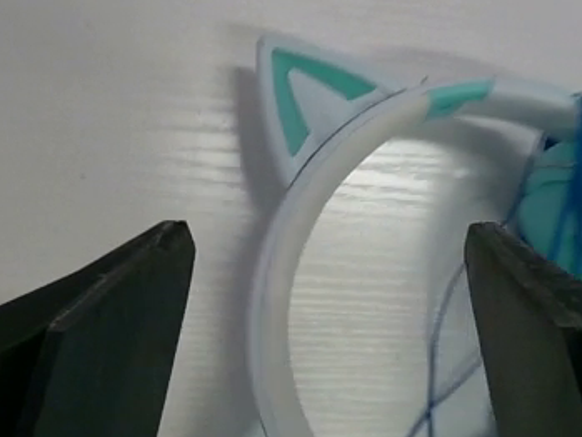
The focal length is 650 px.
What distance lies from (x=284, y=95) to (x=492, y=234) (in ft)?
0.319

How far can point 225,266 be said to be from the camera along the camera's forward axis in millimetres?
220

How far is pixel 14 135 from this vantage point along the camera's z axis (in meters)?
0.208

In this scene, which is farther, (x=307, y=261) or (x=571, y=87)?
(x=571, y=87)

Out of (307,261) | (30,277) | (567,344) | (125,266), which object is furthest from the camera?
(307,261)

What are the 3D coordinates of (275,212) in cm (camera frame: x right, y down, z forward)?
(-0.5, -0.2, 21.7)

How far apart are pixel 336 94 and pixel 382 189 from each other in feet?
0.144

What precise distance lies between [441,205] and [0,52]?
0.517ft

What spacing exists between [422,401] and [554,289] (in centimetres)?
14.5

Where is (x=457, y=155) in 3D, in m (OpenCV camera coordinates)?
(0.064, -0.024, 0.244)

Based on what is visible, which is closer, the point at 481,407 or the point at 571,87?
the point at 481,407

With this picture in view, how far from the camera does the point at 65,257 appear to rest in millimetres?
209

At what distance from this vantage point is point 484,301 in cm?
13.4

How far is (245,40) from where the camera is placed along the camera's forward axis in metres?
0.228

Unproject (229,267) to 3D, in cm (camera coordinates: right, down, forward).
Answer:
(-2.0, 1.6, 22.1)

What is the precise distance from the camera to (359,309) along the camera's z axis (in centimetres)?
23.0

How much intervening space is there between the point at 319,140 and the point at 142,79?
0.063m

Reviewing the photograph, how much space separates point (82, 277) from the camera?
11.2 centimetres

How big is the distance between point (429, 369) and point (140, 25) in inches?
6.13

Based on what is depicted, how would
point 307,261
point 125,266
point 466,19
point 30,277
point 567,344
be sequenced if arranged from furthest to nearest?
point 466,19, point 307,261, point 30,277, point 125,266, point 567,344

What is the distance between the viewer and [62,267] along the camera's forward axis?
0.208 meters

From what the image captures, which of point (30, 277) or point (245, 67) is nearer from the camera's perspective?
point (30, 277)

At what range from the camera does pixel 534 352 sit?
9.7 cm
